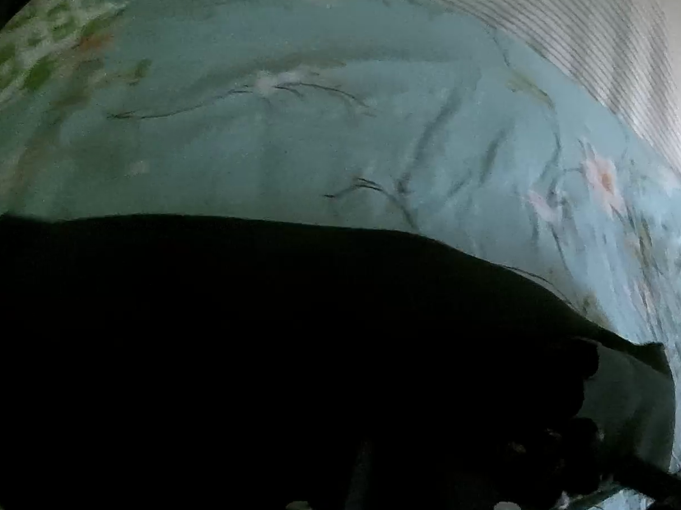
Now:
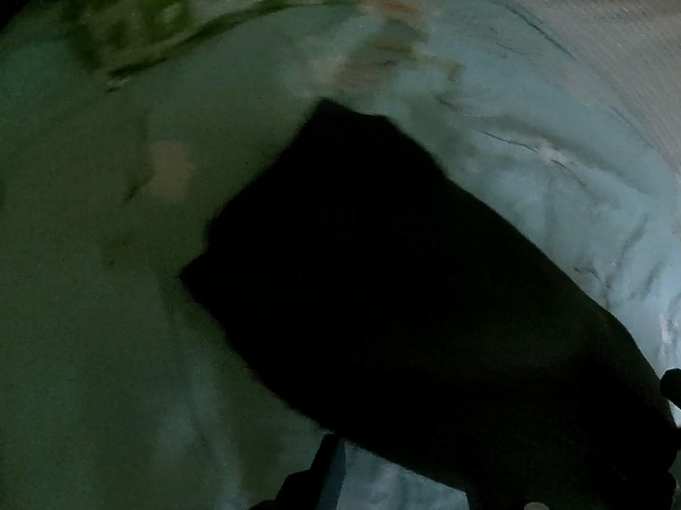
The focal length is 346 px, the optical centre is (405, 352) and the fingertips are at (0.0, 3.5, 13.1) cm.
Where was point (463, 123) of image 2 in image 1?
[137, 124]
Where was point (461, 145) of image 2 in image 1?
[127, 152]
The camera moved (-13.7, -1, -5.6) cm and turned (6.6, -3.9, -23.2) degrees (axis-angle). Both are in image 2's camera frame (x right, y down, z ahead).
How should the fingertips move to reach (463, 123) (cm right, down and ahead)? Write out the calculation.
In image 1: (137, 124)
Lens distortion: too large to triangulate
Depth by eye ~ 21.5 cm
Right of the camera ~ 4.4 cm
Down from the camera ~ -17.1 cm
Offset = (right, down, depth) - fingertips = (4.4, -17.1, 21.5) - (0.0, 3.5, 13.1) = (4.4, -20.6, 8.4) cm
Would the fingertips close on that exact spot? no
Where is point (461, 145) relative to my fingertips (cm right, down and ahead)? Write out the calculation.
In image 1: (127, 152)
Lens distortion: too large to triangulate
Depth by eye ~ 21.0 cm
Right of the camera ~ 4.0 cm
Down from the camera ~ -14.6 cm
Offset = (right, down, depth) - fingertips = (4.0, -14.6, 21.0) - (0.0, 3.5, 13.1) = (4.0, -18.1, 7.9) cm
Would the fingertips close on that exact spot? no
